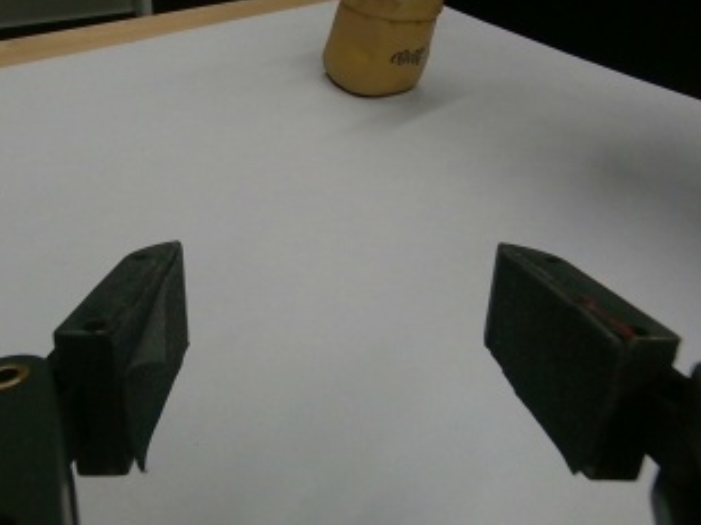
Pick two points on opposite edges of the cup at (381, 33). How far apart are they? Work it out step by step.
True size ≈ 7.6 cm
Edge pixels: (334, 20), (428, 46)
Apparent size = √((428 − 334)² + (46 − 20)²) = 98 px
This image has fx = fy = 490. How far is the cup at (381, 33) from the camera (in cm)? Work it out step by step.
Depth = focal length × true size / apparent size = 490 × 7.6 / 98 = 38.0 cm
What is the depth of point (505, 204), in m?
0.309
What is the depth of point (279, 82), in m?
0.398
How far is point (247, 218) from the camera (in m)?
0.270
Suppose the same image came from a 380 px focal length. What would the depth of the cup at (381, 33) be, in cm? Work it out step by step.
Depth = focal length × true size / apparent size = 380 × 7.6 / 98 = 29.5 cm
